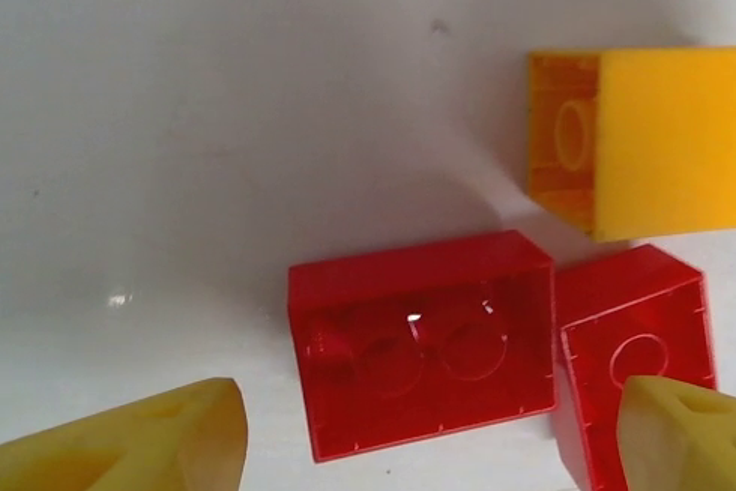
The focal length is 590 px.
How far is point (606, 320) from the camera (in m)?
0.114
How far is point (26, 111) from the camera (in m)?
0.104
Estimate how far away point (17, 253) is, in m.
0.109
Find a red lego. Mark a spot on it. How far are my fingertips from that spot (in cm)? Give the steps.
Where the fingertips would meet: at (431, 408), depth ~ 9.4 cm
Red lego: at (425, 340), depth ~ 10.7 cm
Ahead = object depth - fingertip depth = 10.7 - 9.4 = 1.3 cm
Right of the fingertips ~ -0.1 cm
Down from the fingertips ~ -0.8 cm
Distance = sqrt(ahead**2 + right**2 + down**2) = sqrt(1.3**2 + (-0.1)**2 + (-0.8)**2) = 1.5 cm
